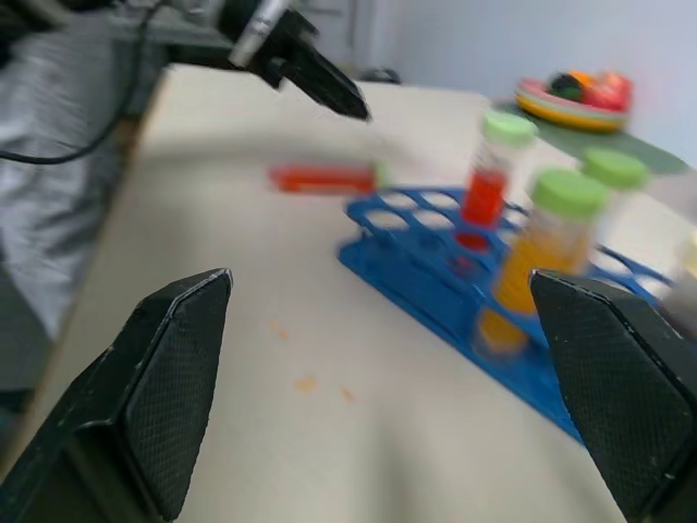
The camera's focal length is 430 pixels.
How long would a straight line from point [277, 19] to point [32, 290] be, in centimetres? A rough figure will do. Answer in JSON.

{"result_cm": 83}

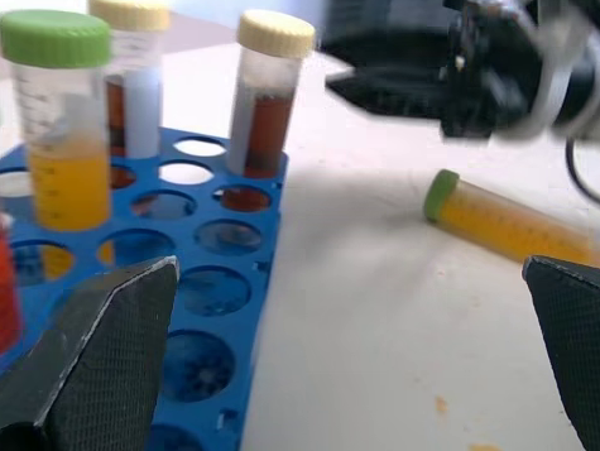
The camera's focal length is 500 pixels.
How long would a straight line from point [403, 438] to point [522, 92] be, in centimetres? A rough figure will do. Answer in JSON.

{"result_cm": 17}

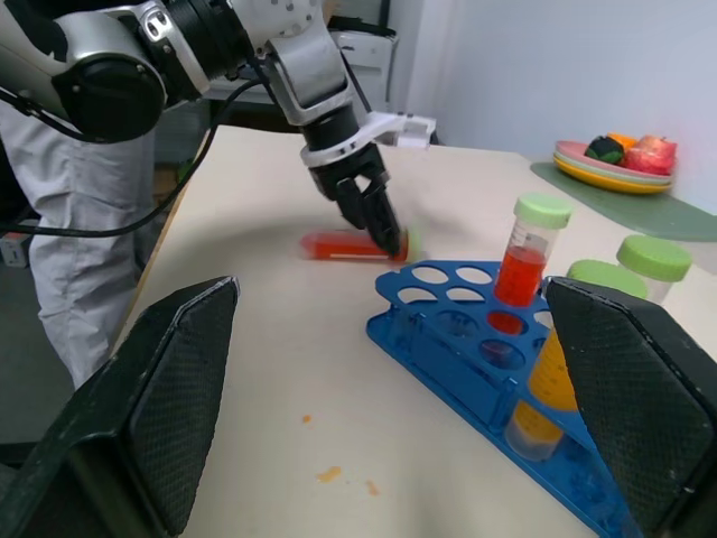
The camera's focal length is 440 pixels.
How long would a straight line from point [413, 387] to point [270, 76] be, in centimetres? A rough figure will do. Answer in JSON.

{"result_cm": 25}

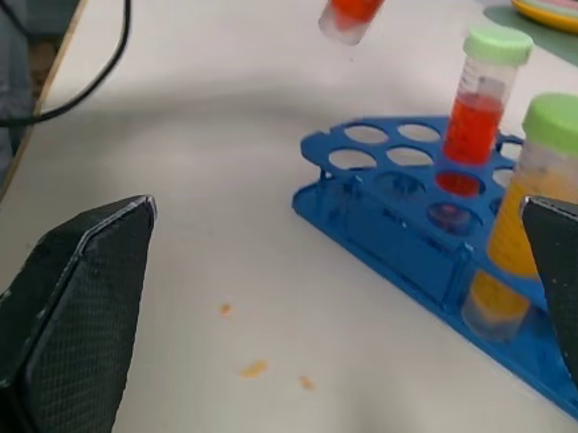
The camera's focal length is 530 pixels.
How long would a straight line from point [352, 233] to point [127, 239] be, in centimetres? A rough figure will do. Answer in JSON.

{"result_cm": 21}

